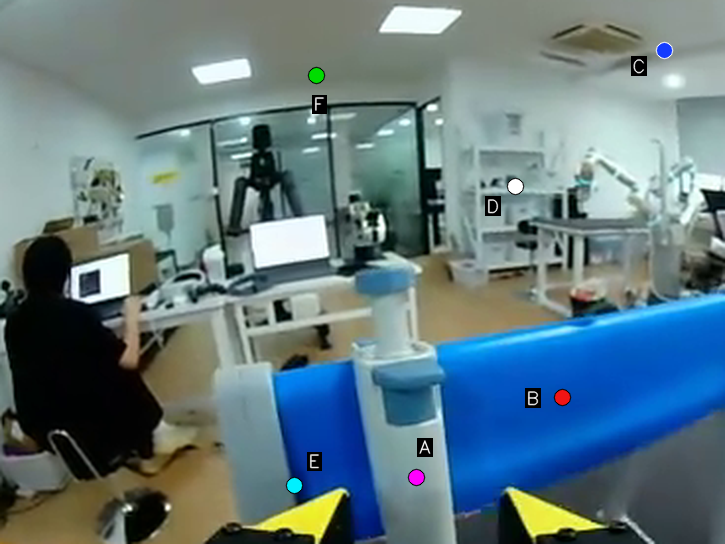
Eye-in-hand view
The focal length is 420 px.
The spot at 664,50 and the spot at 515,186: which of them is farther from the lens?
The spot at 515,186

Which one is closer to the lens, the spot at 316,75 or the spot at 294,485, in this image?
The spot at 294,485

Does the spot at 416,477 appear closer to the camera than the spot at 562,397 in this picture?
Yes

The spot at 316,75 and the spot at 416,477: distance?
Approx. 5.53 metres

